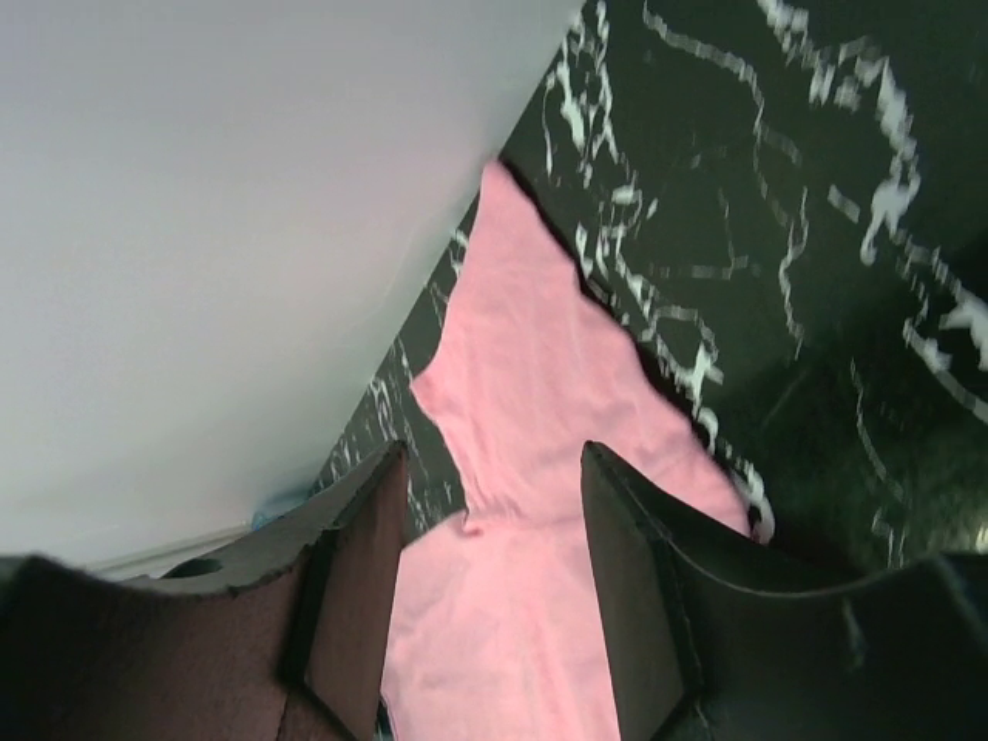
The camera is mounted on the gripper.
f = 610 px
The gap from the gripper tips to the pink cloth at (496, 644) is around 0.302 meters.
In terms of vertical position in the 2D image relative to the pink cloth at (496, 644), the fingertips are further up.
